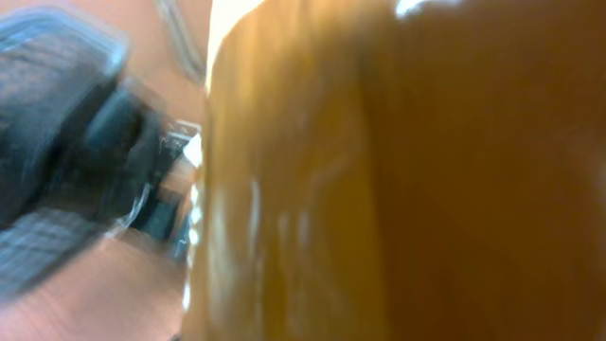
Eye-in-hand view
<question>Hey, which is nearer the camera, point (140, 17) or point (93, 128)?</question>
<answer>point (93, 128)</answer>
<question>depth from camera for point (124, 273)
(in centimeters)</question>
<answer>53.3 cm</answer>
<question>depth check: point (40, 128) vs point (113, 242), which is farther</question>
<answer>point (113, 242)</answer>
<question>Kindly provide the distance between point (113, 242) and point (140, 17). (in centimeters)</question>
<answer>60.0 cm</answer>
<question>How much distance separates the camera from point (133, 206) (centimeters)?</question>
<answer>28.6 cm</answer>
